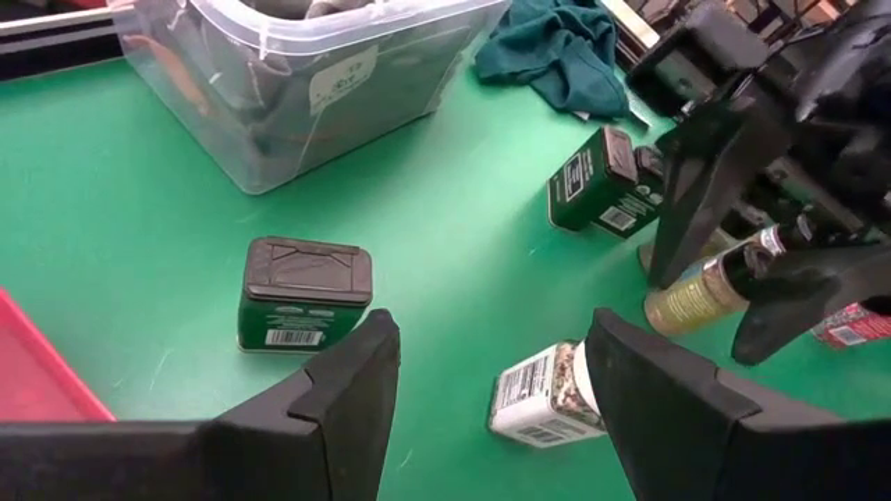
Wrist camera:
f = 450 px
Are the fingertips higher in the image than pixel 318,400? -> Yes.
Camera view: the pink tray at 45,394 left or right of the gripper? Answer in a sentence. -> To grasp the pink tray at 45,394, the jaws have to slide left.
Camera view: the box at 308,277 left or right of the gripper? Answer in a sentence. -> To grasp the box at 308,277, the jaws have to slide left.
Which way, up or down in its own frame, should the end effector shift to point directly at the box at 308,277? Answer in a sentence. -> For pointing at the box at 308,277, the required vertical shift in the gripper's frame is down.
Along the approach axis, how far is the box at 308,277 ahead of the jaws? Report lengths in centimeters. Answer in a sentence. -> The forward distance from the fingertips along the tool axis to the box at 308,277 is 10.1cm.
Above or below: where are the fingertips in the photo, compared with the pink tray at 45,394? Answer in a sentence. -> In the photo, the fingertips are above the pink tray at 45,394.
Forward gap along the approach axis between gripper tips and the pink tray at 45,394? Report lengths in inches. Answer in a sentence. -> Moving straight along its axis, the tool tip reaches the level of the pink tray at 45,394 after 3.3in.
